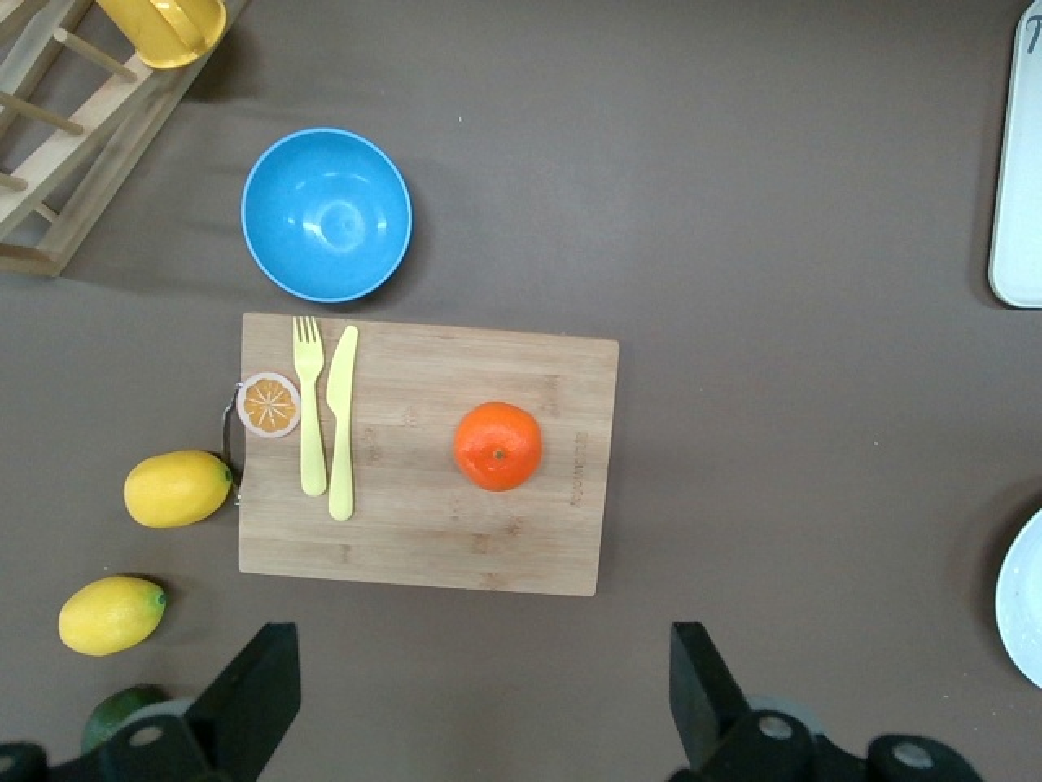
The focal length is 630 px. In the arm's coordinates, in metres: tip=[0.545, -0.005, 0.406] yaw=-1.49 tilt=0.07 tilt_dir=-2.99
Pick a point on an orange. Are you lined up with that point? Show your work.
Orange: at (497, 445)
Where the gripper would land: (512, 395)
Offset right in the image ≈ -0.012 m
Offset up in the image ≈ -0.031 m
Image right, in the arm's axes = (cos(yaw), sin(yaw)) = (cos(-1.49), sin(-1.49)) = (0.081, -0.997)
Image up, in the arm's axes = (-sin(yaw), cos(yaw)) = (0.997, 0.081)
Move = offset right × image right + offset up × image up = -0.012 × (0.081, -0.997) + (-0.031) × (0.997, 0.081) = (-0.032, 0.009) m
New position = tip + move = (0.545, -0.005) + (-0.032, 0.009) = (0.513, 0.004) m
Distance to move = √((-0.032)² + 0.009²) = 0.033 m
Lined up (within 0.02 m)? 0.033 ≥ 0.02, so no
